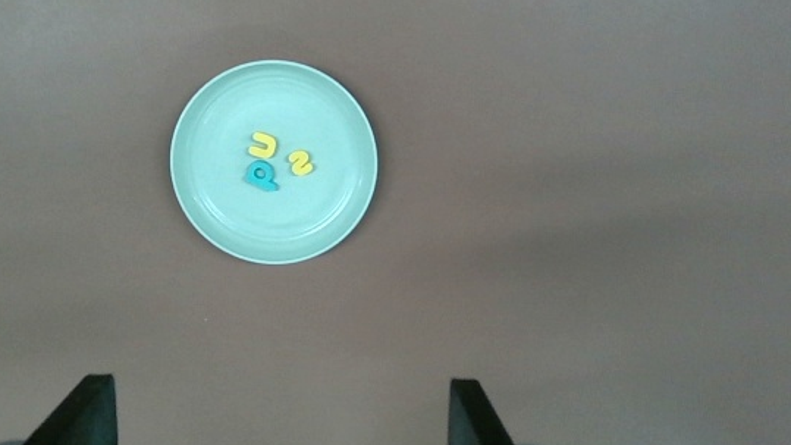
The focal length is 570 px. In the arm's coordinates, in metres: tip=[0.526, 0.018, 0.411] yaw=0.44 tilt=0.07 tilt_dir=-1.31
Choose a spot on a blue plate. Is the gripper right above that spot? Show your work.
Blue plate: at (264, 212)
Spot straight below the gripper: (315, 168)
Error right in the image ≈ -0.051 m
Error up in the image ≈ -0.045 m
Image right, in the arm's axes = (cos(yaw), sin(yaw)) = (cos(0.44), sin(0.44)) = (0.905, 0.426)
Image up, in the arm's axes = (-sin(yaw), cos(yaw)) = (-0.426, 0.905)
Move = error right × image right + error up × image up = -0.051 × (0.905, 0.426) + (-0.045) × (-0.426, 0.905) = (-0.027, -0.062) m
Target = tip + move = (0.526, 0.018) + (-0.027, -0.062) = (0.499, -0.044) m
Distance to move = √((-0.027)² + (-0.062)²) = 0.068 m
Lined up (within 0.02 m)? 0.068 ≥ 0.02, so no
